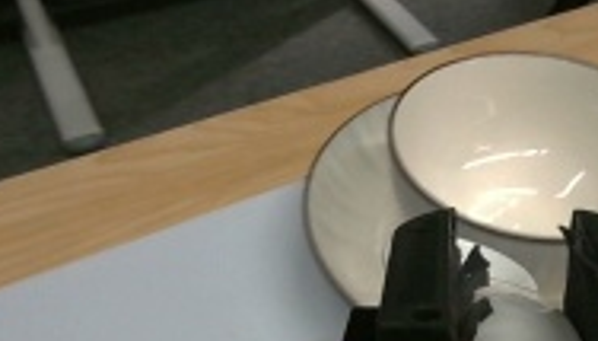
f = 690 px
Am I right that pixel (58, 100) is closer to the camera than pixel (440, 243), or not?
nope
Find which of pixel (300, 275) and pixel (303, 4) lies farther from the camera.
pixel (303, 4)
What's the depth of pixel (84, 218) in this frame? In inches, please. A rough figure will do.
15 inches
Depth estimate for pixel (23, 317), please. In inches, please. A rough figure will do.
12 inches
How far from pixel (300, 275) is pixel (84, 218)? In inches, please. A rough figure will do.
5 inches
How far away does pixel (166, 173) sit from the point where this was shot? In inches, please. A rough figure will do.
15 inches
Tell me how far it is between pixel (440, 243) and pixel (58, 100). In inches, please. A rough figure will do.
58 inches
